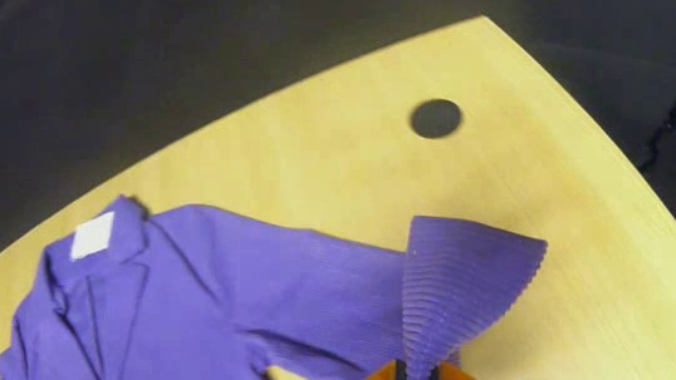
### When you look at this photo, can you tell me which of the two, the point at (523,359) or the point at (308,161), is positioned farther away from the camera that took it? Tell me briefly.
I think the point at (308,161).

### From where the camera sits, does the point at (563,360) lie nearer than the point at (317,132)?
Yes.

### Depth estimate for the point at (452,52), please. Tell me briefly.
Somewhere near 43.6 centimetres.

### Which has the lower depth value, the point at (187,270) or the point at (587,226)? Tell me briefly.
That's the point at (587,226).

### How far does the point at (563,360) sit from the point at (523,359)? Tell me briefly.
Estimated: 3.1 centimetres.

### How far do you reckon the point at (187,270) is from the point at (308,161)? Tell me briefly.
17.3 centimetres

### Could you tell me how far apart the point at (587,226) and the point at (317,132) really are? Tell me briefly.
28.6 centimetres or so.

